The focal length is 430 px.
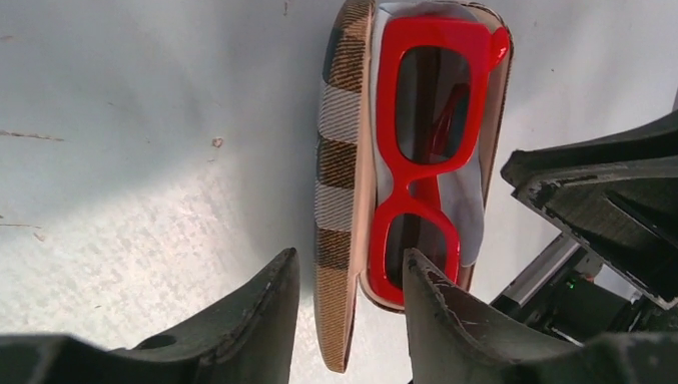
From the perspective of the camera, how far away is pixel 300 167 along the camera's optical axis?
0.195 meters

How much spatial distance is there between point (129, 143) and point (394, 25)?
3.97 inches

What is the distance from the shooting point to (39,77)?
126 millimetres

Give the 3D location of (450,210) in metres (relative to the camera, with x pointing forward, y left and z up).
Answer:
(0.201, -0.053, -0.009)

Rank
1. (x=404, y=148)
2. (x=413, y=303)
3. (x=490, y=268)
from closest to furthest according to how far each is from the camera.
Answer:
(x=413, y=303) → (x=404, y=148) → (x=490, y=268)

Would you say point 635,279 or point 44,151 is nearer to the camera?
point 44,151

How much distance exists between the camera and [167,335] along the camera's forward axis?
0.250 feet

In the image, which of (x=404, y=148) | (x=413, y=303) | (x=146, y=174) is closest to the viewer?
(x=413, y=303)

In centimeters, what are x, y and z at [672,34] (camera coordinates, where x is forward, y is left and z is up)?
(41.9, -33.4, 15.7)

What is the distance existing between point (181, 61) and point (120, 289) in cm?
8.7

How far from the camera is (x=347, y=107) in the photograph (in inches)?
5.85

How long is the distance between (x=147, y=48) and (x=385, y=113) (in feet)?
0.274

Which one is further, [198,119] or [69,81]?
[198,119]

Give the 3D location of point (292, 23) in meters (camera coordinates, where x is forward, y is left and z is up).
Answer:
(0.168, 0.018, 0.065)

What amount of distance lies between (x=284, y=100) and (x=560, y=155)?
131 mm

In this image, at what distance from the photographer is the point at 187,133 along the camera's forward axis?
0.158 m

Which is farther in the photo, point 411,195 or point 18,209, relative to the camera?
point 411,195

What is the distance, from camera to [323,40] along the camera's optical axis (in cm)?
17.9

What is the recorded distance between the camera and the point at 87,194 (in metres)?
0.145

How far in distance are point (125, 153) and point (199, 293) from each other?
0.225 ft

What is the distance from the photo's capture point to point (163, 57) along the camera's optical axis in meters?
0.145

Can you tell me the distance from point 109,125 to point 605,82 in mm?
381

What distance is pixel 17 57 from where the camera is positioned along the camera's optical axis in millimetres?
122
